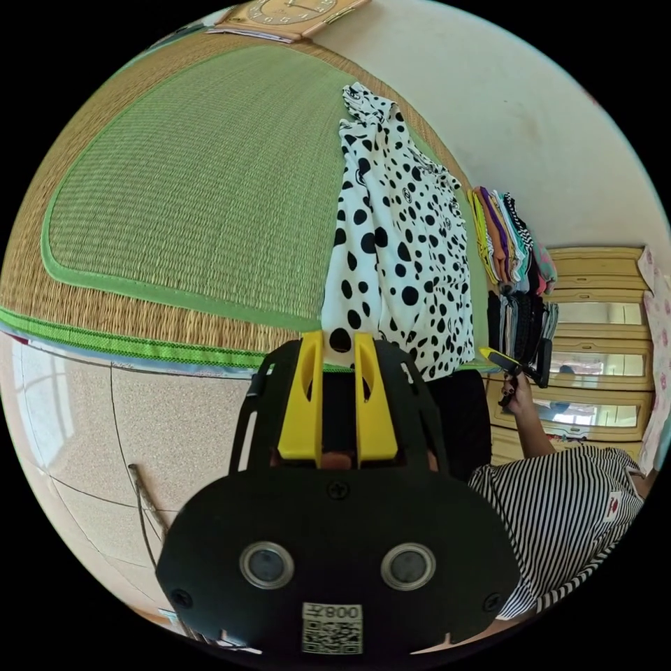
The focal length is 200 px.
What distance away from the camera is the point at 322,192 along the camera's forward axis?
0.19m

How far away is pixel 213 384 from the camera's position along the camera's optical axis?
0.55 metres

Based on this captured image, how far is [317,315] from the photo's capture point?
0.642 ft

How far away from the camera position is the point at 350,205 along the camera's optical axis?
20.1cm

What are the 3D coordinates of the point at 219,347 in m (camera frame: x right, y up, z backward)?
(-0.095, -0.004, -0.141)

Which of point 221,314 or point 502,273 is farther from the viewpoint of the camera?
point 502,273

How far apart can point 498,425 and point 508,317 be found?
81.2 cm

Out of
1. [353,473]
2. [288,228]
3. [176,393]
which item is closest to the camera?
[353,473]

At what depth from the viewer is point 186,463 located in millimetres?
470

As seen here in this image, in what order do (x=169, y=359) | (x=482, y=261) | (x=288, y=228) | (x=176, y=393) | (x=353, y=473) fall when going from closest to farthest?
(x=353, y=473)
(x=169, y=359)
(x=288, y=228)
(x=176, y=393)
(x=482, y=261)

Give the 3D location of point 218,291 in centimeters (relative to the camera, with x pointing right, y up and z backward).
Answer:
(-9.7, 4.1, -13.9)

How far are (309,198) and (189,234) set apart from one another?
13.0cm

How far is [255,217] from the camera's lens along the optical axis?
0.497 feet

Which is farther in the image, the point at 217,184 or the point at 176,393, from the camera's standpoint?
the point at 176,393

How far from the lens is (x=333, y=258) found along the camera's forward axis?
19.8 centimetres

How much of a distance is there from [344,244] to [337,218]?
38mm

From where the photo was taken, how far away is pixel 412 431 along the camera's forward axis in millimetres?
67

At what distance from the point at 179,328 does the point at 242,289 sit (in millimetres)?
60

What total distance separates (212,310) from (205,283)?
2.3 cm

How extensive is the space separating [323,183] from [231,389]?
62.9 centimetres

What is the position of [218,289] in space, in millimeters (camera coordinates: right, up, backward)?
(-97, 43, -138)

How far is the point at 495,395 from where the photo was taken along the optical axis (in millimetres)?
1147
